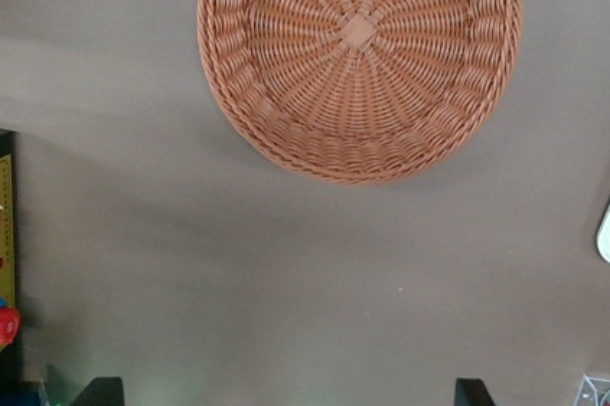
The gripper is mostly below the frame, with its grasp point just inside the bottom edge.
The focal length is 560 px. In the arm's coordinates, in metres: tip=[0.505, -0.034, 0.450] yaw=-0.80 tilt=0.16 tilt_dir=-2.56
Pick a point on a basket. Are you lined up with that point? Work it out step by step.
Basket: pixel (361, 15)
Going straight down, the gripper lands at: (332, 125)
Error right in the picture ≈ 0.029 m
Error up in the picture ≈ 0.107 m
Picture right, in the arm's axes = (cos(yaw), sin(yaw)) = (cos(-0.80), sin(-0.80)) = (0.697, -0.717)
Picture up, in the arm's axes = (-sin(yaw), cos(yaw)) = (0.717, 0.697)
Move = error right * picture right + error up * picture up = 0.029 * (0.697, -0.717) + 0.107 * (0.717, 0.697) = (0.097, 0.054) m
Goal = tip + move = (0.505, -0.034) + (0.097, 0.054) = (0.602, 0.020) m
Distance to move = sqrt(0.097^2 + 0.054^2) = 0.111 m
Lined up (within 0.02 m)? 0.111 >= 0.02, so no
